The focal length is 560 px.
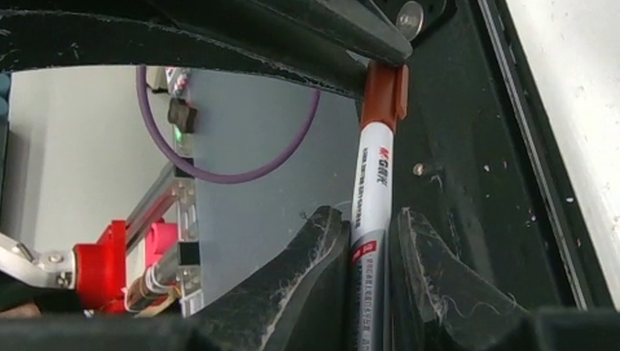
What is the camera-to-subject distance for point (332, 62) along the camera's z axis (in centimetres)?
19.1

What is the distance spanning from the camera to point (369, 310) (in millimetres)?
110

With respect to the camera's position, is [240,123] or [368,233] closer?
[368,233]

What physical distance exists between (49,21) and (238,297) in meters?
0.098

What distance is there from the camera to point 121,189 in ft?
8.102

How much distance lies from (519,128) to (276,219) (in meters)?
0.305

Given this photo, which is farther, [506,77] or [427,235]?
[506,77]

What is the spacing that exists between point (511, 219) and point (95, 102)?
2.539 m

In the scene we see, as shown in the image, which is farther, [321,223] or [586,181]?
[586,181]

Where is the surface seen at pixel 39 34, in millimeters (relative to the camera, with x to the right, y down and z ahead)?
(-67, -35, 147)

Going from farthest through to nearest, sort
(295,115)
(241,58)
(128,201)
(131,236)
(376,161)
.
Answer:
(128,201) → (131,236) → (295,115) → (241,58) → (376,161)

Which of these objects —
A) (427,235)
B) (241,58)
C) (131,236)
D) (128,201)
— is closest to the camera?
(427,235)

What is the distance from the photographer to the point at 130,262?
971 mm

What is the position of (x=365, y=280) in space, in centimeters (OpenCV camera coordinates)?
(1.2, 2.1, 11.6)

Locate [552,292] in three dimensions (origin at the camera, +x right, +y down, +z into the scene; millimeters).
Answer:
(130, 63, 290)

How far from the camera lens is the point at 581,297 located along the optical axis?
0.274 metres

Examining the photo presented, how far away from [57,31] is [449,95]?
0.267m

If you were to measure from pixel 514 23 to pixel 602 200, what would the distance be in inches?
4.76

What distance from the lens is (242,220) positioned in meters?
0.642

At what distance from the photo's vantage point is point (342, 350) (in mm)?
105

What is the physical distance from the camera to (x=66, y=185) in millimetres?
2364

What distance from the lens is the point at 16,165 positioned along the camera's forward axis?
2304 millimetres

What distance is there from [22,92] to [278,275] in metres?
2.665
